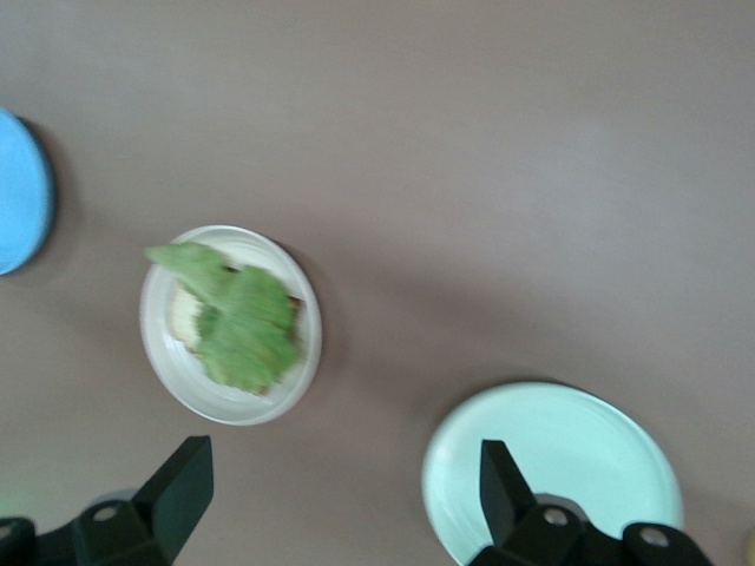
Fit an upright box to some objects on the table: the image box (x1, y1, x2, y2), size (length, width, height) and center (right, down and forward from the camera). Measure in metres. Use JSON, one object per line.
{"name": "white plate", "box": [140, 225, 321, 426], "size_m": [0.196, 0.193, 0.023], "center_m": [-0.146, 0.045, 0.461]}

